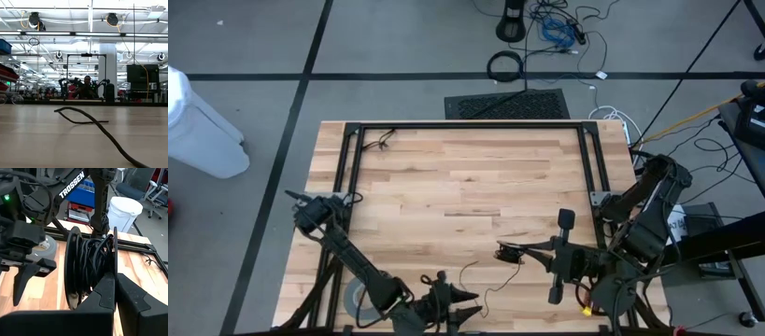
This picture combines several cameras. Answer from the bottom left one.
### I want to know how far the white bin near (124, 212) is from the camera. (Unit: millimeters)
approximately 1783mm

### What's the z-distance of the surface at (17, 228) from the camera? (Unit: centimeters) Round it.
approximately 26cm

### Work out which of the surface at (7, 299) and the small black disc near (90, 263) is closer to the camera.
the small black disc near (90, 263)

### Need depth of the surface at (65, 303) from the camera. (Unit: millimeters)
approximately 500mm

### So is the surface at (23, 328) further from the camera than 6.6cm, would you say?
no

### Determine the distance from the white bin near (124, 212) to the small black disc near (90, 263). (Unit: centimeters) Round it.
approximately 180cm

